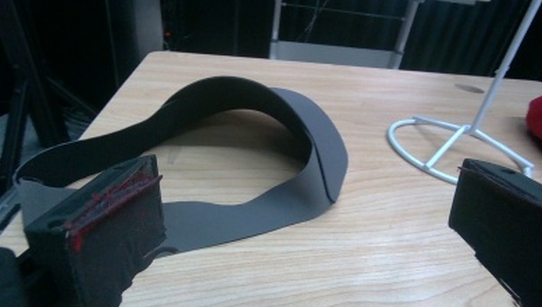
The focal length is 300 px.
Q1. Between the visor at (261,150) and point (31,65), which is further from where the shot was taken?
A1. point (31,65)

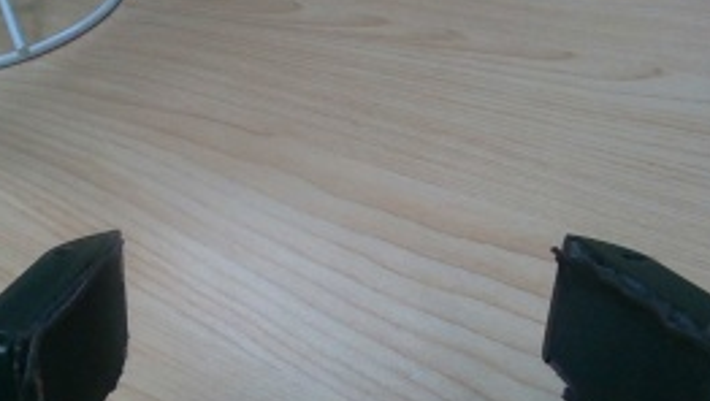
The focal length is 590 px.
Q2. Between point (177,79) and point (578,288), which is further from where the shot was taken?
A2. point (177,79)

